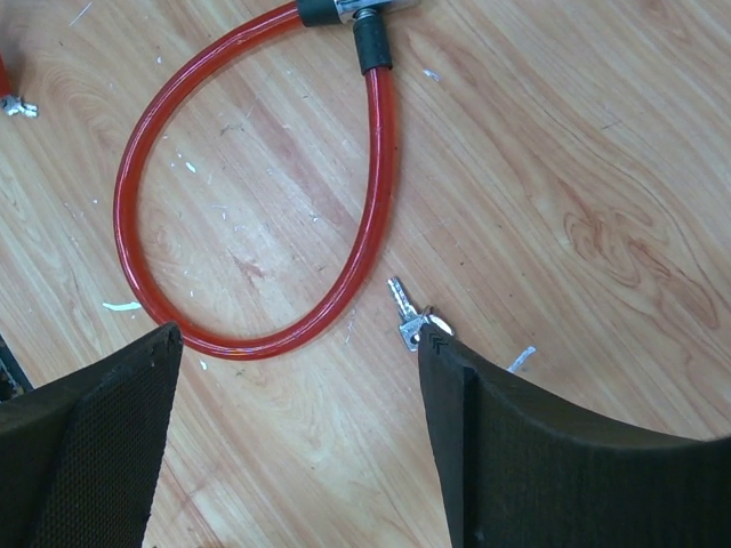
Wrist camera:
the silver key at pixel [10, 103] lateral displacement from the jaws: 0.216 m to the left
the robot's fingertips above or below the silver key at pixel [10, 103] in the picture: below
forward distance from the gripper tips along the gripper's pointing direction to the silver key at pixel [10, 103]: 0.233 m
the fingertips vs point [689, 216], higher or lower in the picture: lower
